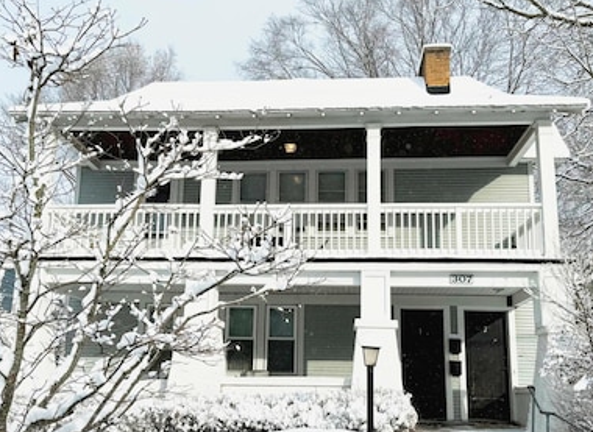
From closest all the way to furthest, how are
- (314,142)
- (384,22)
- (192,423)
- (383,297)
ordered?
(192,423) → (383,297) → (314,142) → (384,22)

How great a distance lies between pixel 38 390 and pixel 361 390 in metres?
5.80

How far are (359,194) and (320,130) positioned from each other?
2307 millimetres

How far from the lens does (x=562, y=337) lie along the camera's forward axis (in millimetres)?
10482

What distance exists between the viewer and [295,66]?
28.8m

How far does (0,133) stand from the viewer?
20.3 ft

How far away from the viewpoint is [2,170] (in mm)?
6283

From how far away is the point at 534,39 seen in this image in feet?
57.0

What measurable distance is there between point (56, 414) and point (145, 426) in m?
4.47

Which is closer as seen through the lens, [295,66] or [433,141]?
[433,141]

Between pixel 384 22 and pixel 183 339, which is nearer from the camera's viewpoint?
pixel 183 339

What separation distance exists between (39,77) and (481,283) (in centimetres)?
861

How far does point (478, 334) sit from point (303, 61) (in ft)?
56.8

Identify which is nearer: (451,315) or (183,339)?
(183,339)

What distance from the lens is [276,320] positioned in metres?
14.6

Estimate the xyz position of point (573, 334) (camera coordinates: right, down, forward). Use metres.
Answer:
(4.05, 1.74, 10.14)

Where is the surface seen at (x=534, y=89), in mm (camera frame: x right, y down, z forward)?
(8044, -4274, 23524)

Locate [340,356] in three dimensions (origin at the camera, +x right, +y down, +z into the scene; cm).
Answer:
(92, 291, 1429)

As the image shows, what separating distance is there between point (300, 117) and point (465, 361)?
600cm

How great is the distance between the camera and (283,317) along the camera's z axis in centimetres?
1457

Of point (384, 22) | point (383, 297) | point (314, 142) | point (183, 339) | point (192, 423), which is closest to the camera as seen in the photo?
point (183, 339)

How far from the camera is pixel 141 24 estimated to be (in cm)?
633

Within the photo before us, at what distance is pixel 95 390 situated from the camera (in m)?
5.34
